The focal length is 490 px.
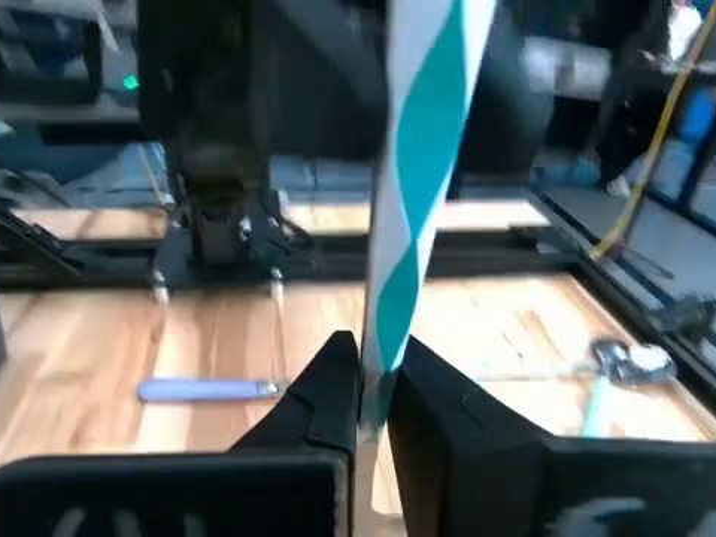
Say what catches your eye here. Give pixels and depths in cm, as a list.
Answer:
- spoon [427, 164]: 6.8 cm

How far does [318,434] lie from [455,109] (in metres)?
0.05

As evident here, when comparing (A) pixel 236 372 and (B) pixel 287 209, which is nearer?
(A) pixel 236 372

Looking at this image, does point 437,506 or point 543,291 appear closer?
point 437,506

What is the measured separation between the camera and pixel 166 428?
1.035ft

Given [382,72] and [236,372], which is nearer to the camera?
[382,72]

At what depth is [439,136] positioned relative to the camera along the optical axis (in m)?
0.07

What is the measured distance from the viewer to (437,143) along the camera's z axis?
6.7 cm

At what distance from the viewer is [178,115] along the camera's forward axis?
0.11m

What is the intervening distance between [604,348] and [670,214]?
2.95m

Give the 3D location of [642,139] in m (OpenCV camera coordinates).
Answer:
(1.576, -0.719, 2.792)

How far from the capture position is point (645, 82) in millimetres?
2078

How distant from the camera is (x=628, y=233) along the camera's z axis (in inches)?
93.97

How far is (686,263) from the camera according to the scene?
2.40 meters

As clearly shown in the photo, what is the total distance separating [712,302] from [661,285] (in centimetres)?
204.5

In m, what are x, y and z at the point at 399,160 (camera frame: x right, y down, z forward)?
(0.006, -0.015, 0.068)

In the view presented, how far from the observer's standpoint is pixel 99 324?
0.40m

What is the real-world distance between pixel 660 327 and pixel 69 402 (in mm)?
467
